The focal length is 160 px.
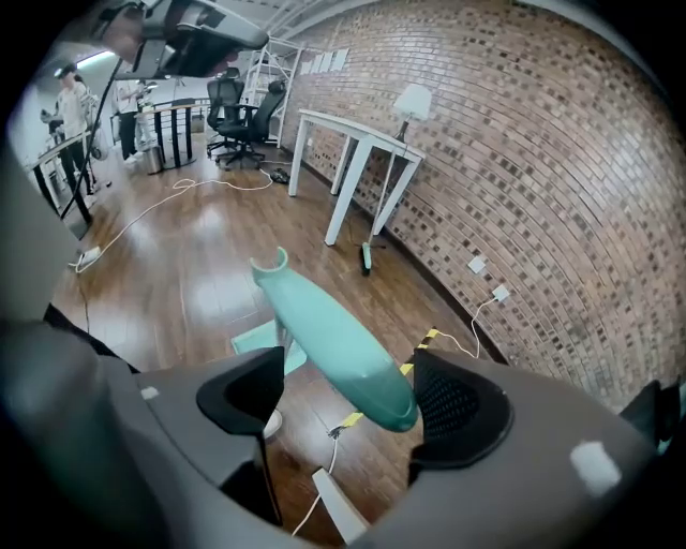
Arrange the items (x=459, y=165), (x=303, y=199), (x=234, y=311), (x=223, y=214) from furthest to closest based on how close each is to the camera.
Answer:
(x=303, y=199) > (x=223, y=214) > (x=459, y=165) > (x=234, y=311)

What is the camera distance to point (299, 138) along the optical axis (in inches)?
42.43

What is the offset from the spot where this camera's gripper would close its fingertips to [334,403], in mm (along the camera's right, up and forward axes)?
(-29, -496, 448)

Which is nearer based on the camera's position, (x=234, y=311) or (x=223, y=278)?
(x=234, y=311)

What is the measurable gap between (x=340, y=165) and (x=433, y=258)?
1274 mm

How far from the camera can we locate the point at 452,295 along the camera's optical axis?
3.583 ft

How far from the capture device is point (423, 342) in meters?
0.849

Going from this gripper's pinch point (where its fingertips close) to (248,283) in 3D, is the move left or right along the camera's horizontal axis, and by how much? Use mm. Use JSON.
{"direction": "left", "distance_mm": 489}

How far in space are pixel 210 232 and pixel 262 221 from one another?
37.0cm

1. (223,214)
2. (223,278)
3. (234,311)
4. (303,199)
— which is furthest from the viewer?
(303,199)

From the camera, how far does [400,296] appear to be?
1.033 metres

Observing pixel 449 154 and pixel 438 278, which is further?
pixel 438 278

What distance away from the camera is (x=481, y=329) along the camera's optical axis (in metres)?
0.954

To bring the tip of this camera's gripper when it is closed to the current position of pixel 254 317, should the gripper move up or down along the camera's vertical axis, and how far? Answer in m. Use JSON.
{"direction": "down", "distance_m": 0.164}

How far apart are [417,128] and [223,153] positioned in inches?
88.98

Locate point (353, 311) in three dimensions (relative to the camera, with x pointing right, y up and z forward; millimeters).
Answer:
(51, -220, 854)

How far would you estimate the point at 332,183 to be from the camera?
176.4cm

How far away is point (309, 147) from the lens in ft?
6.188

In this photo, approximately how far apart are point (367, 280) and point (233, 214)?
1102 mm

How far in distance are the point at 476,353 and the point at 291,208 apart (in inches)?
73.60

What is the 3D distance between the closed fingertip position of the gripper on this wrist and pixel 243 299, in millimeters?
773

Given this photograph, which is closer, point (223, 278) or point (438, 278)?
point (223, 278)

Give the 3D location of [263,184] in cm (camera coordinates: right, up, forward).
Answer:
(-83.3, 88.8, 145.6)

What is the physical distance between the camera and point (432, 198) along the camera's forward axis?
1.019 meters

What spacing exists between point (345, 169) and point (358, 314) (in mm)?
1473

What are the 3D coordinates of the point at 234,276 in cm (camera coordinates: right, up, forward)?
(-58.3, -2.9, 76.4)

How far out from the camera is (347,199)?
0.900 m
